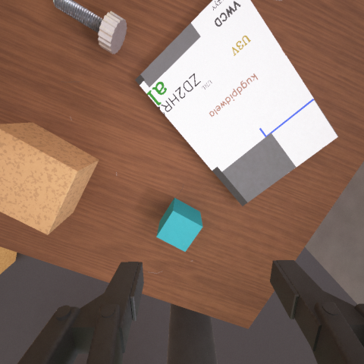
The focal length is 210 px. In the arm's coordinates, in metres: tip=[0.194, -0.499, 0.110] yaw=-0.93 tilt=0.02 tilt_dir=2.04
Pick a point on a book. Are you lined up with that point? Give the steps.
Book: at (237, 99)
Spot straight below the gripper: (193, 180)
Gap right in the image ≈ 0.042 m
Gap up in the image ≈ 0.085 m
Image right, in the arm's axes = (cos(yaw), sin(yaw)) = (cos(-0.93), sin(-0.93)) = (0.598, -0.802)
Image up, in the arm's axes = (-sin(yaw), cos(yaw)) = (0.802, 0.598)
Move = gap right · image right + gap up · image up = 0.042 · (0.598, -0.802) + 0.085 · (0.802, 0.598) = (0.093, 0.017) m
New position = tip + move = (0.194, -0.499) + (0.093, 0.017) = (0.287, -0.482) m
Length of the move = √(0.093² + 0.017²) = 0.095 m
Lined up (within 0.02 m)? 0.095 ≥ 0.02, so no
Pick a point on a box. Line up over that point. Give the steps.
Box: at (32, 175)
Spot straight below the gripper: (193, 180)
Gap right in the image ≈ -0.144 m
Gap up in the image ≈ 0.023 m
Image right, in the arm's axes = (cos(yaw), sin(yaw)) = (cos(-0.93), sin(-0.93)) = (0.598, -0.802)
Image up, in the arm's axes = (-sin(yaw), cos(yaw)) = (0.802, 0.598)
Move = gap right · image right + gap up · image up = -0.144 · (0.598, -0.802) + 0.023 · (0.802, 0.598) = (-0.068, 0.129) m
New position = tip + move = (0.194, -0.499) + (-0.068, 0.129) = (0.126, -0.370) m
Length of the move = √((-0.068)² + 0.129²) = 0.146 m
Lined up before the move (within 0.02 m)? 0.146 ≥ 0.02, so no
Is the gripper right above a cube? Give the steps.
Cube: at (180, 224)
Spot straight below the gripper: (193, 180)
Gap right in the image ≈ -0.014 m
Gap up in the image ≈ -0.036 m
Image right, in the arm's axes = (cos(yaw), sin(yaw)) = (cos(-0.93), sin(-0.93)) = (0.598, -0.802)
Image up, in the arm's axes = (-sin(yaw), cos(yaw)) = (0.802, 0.598)
Move = gap right · image right + gap up · image up = -0.014 · (0.598, -0.802) + (-0.036) · (0.802, 0.598) = (-0.037, -0.010) m
New position = tip + move = (0.194, -0.499) + (-0.037, -0.010) = (0.157, -0.509) m
Length of the move = √((-0.037)² + (-0.010)²) = 0.038 m
Lined up (within 0.02 m)? 0.038 ≥ 0.02, so no
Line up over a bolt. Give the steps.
Bolt: at (107, 29)
Spot straight below the gripper: (193, 180)
Gap right in the image ≈ -0.070 m
Gap up in the image ≈ 0.138 m
Image right, in the arm's axes = (cos(yaw), sin(yaw)) = (cos(-0.93), sin(-0.93)) = (0.598, -0.802)
Image up, in the arm's axes = (-sin(yaw), cos(yaw)) = (0.802, 0.598)
Move = gap right · image right + gap up · image up = -0.070 · (0.598, -0.802) + 0.138 · (0.802, 0.598) = (0.069, 0.139) m
New position = tip + move = (0.194, -0.499) + (0.069, 0.139) = (0.263, -0.360) m
Length of the move = √(0.069² + 0.139²) = 0.155 m
Lined up before the move (within 0.02 m)? 0.155 ≥ 0.02, so no
